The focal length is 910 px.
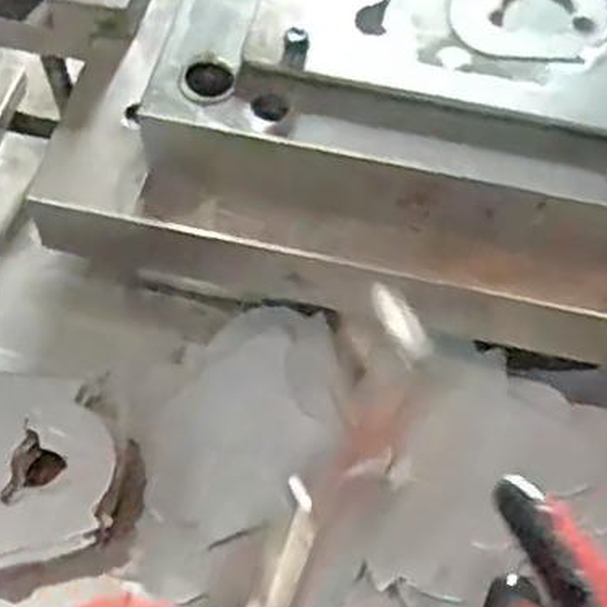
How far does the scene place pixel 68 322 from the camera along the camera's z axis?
62.7 centimetres

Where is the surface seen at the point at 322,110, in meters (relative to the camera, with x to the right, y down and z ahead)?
(0.009, -0.098, 0.476)

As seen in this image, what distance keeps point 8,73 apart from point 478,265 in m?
0.41

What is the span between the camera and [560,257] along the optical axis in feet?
1.65

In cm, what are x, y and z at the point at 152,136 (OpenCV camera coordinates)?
(-8.2, -8.9, 49.9)

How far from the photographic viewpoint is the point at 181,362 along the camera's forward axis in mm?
603

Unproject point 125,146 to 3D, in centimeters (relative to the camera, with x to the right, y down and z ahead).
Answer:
(-10.0, -8.7, 51.7)

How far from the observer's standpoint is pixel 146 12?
0.56m

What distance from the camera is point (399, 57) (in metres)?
0.49

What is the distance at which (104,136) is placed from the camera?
0.52 metres

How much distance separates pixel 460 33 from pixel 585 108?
0.08 metres

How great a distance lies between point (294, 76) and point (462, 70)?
8.9 cm

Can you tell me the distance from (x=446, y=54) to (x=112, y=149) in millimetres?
189

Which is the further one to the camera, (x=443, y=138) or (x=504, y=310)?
(x=504, y=310)

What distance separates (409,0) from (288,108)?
0.330ft

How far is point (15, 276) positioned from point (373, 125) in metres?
0.30

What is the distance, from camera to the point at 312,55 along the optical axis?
0.49m

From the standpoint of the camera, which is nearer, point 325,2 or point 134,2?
point 325,2

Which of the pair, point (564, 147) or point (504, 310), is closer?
point (564, 147)

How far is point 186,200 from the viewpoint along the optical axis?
20.13 inches

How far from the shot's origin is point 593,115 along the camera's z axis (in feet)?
1.57
